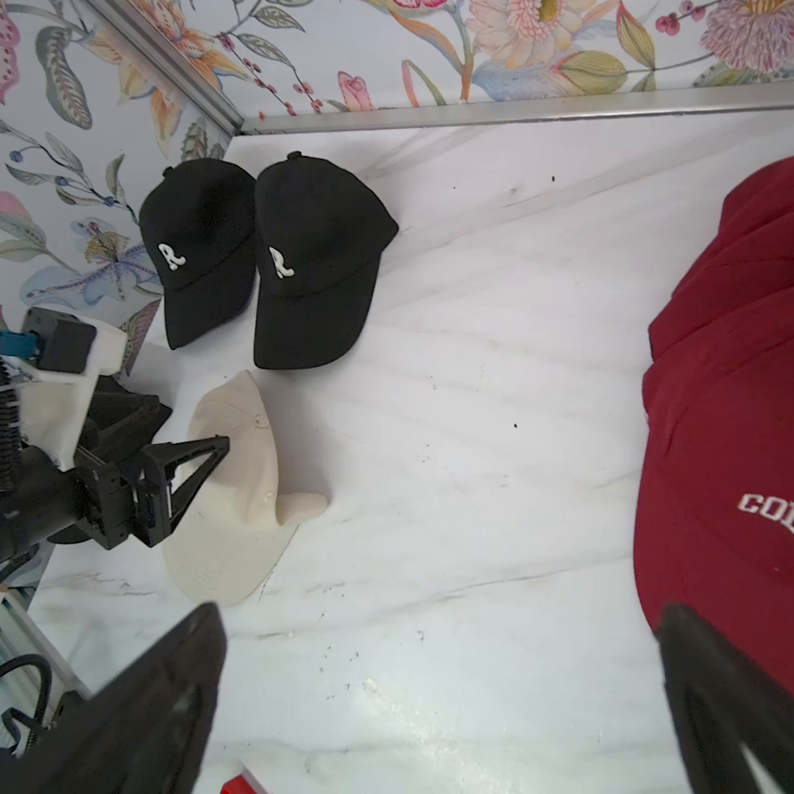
Looking at the image, is the black cap @ (323,221) situated on the gripper's left or right?
left
Along the line the hand is pointing, how far ahead of the fingertips does the black cap @ (323,221) lie (cm)?
39.5 centimeters
Need the vertical delta between the gripper's pointing axis and the black cap @ (323,221) in tool coordinates. Answer in cm.
2.2 centimeters up
